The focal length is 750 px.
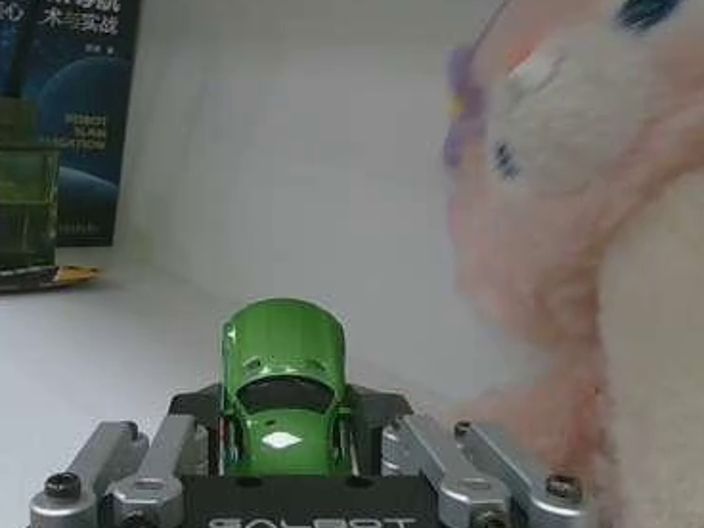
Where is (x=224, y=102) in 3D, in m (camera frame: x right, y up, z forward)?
(-0.083, 0.106, 0.481)

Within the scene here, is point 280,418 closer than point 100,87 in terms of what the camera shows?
Yes

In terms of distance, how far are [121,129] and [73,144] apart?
0.129 ft

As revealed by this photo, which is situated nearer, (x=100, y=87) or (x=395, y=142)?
(x=395, y=142)

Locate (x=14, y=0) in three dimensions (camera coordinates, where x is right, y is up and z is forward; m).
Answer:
(-0.234, 0.184, 0.489)

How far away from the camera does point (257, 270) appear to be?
1.540ft

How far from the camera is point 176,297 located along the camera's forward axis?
48.0 centimetres

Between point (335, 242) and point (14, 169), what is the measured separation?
0.681ft

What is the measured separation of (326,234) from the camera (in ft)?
1.400

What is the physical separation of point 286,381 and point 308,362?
0.010 m

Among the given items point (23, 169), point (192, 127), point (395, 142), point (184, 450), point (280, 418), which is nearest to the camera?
point (184, 450)

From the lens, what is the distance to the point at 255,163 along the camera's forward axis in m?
0.464

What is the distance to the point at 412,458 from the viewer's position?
0.168 meters

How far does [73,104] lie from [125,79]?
4.4 cm

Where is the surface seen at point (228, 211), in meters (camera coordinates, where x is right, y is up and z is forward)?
(-0.081, 0.035, 0.486)

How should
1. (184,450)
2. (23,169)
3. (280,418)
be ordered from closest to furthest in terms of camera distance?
(184,450)
(280,418)
(23,169)

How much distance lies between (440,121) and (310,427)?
0.676 feet

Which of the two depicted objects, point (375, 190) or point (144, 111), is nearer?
point (375, 190)

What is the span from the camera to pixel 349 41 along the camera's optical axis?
1.321 feet

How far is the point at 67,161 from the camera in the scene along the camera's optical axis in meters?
0.547

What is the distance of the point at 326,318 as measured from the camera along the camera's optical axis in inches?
9.36

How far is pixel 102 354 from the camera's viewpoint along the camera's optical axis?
0.366 m

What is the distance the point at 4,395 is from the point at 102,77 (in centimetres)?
30.8
